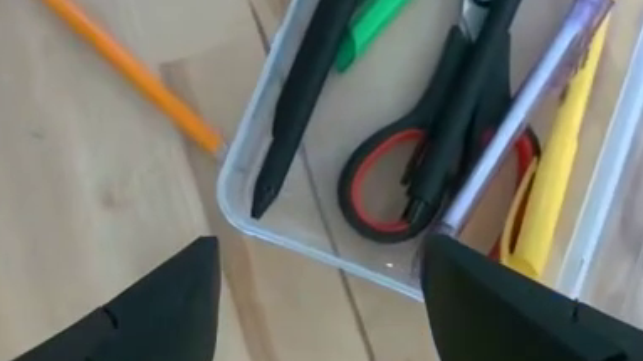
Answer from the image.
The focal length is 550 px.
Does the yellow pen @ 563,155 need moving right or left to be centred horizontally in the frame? Left.
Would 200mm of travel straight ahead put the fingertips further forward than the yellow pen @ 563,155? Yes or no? Yes.
